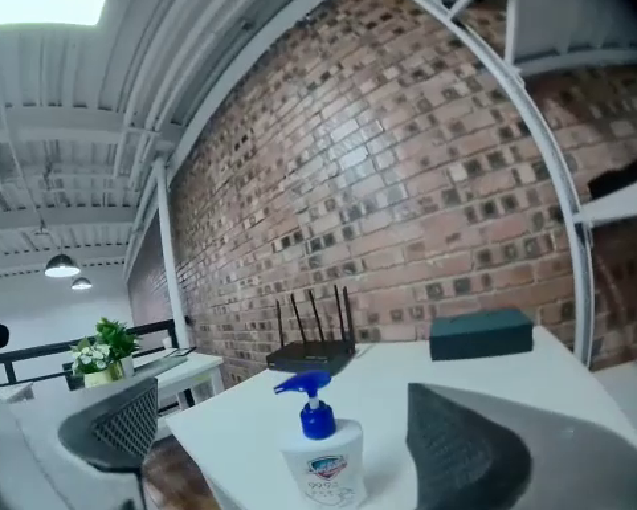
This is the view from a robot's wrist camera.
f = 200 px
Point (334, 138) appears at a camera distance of 733 millimeters.
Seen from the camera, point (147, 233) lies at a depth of 2323 millimeters.
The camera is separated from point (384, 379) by 401 millimeters.
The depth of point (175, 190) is 1624 millimeters.
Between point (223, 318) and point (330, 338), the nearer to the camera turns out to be point (330, 338).
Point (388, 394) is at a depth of 343 millimeters.
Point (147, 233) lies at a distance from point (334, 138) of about 3025 millimeters.
